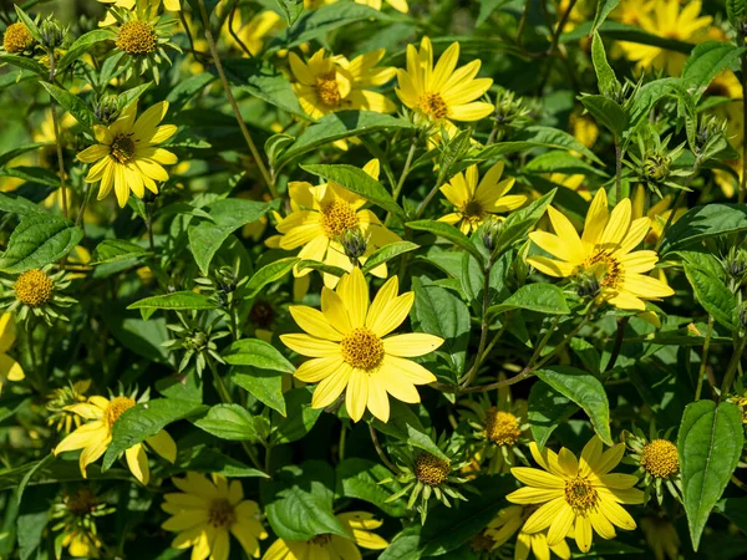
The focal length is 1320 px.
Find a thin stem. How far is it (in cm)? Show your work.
Position in the image: (704, 359)
Edges: (696, 400), (711, 315)
Span in pixels = √((711 − 696)² + (400 − 315)²) = 86 px
Actual span ≈ 4.3 cm
Distance = focal length × actual span ÷ span in pixels = 1320 × 4.3 ÷ 86 = 66.0 cm
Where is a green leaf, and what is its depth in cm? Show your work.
Position in the image: (707, 458)
Edges: (694, 548), (715, 403)
Span in pixels = √((715 − 694)² + (548 − 403)²) = 147 px
Actual span ≈ 6.7 cm
Distance = focal length × actual span ÷ span in pixels = 1320 × 6.7 ÷ 147 = 60.2 cm
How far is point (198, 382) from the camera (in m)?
0.715
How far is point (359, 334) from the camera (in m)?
0.640
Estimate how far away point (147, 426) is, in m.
0.651
